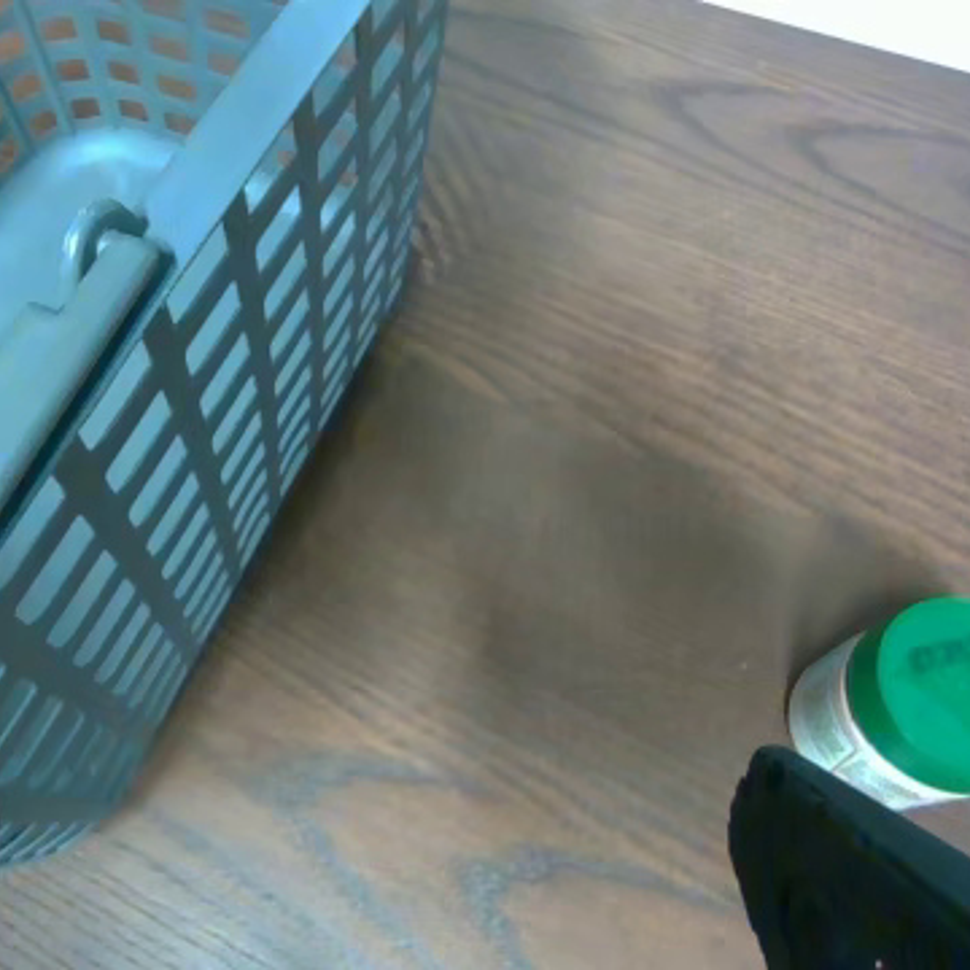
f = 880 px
1. Q: lateral offset of the green-lidded jar from the end effector's fingertips.
My estimate is 7.6 in to the right.
2. how much further forward from the fingertips to the green-lidded jar
That'd be 6.4 in.
